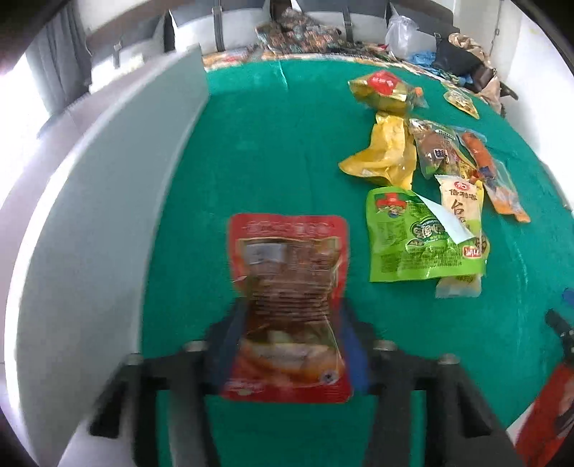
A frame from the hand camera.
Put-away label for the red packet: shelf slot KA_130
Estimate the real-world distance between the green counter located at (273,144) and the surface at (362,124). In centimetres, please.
11.7 cm.
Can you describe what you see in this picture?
Several shiny snack packets in red, green, yellow and orange lie on a green surface, with a pale bin-like wall on the left and dark gripper fingers at the bottom.
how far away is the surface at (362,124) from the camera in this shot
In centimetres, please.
23.0 cm.
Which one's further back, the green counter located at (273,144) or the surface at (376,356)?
The green counter located at (273,144).
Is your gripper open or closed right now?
It looks open
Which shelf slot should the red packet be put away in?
The red packet should go in shelf slot KA_130.
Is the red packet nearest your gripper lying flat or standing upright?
Lying flat
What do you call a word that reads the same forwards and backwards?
A palindrome
